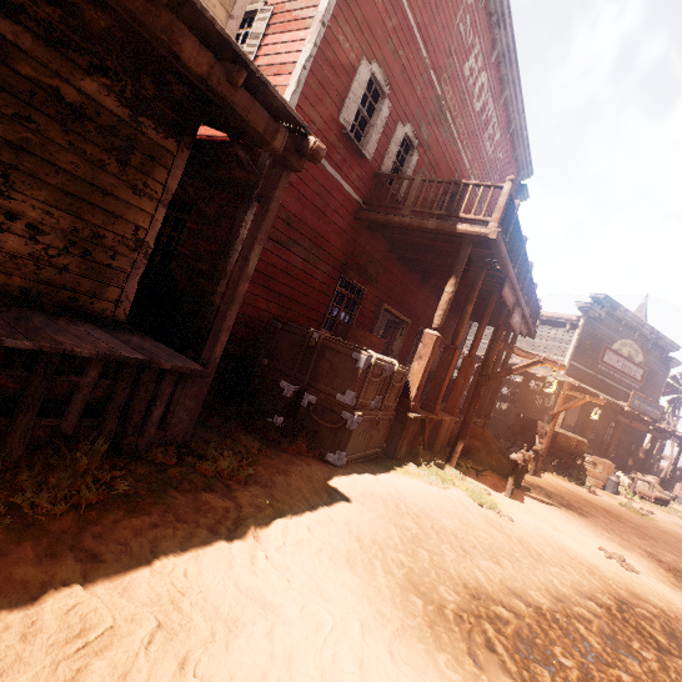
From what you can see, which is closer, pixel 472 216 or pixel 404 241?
pixel 472 216

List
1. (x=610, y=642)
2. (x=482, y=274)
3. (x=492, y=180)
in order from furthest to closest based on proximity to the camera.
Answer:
(x=492, y=180)
(x=482, y=274)
(x=610, y=642)

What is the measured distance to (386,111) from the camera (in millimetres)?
8929

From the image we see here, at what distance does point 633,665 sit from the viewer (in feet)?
12.6

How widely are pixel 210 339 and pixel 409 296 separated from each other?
375 inches

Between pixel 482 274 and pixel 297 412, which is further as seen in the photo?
pixel 482 274

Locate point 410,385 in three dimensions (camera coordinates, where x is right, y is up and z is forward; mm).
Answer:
(1390, -889, 8132)

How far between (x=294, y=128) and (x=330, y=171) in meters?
4.18

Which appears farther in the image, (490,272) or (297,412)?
(490,272)

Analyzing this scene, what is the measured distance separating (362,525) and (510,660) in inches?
68.3

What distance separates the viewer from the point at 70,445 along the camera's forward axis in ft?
11.4

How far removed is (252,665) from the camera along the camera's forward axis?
2.21 metres

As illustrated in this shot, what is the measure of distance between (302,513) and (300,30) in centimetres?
777

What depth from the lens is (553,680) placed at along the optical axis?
3188mm

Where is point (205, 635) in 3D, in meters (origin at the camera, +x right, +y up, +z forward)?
(-0.76, -1.65, 2.28)

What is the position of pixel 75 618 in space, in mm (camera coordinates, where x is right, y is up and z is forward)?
(-1365, -1428, 2054)

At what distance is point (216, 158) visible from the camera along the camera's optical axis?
7338 millimetres

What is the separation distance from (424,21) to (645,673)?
11.7 meters

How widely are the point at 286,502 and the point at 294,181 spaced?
5606mm

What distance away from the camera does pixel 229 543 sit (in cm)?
322

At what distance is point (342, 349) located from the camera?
6356mm

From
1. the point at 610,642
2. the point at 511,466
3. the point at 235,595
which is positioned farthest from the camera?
the point at 511,466

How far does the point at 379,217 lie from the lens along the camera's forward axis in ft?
29.2
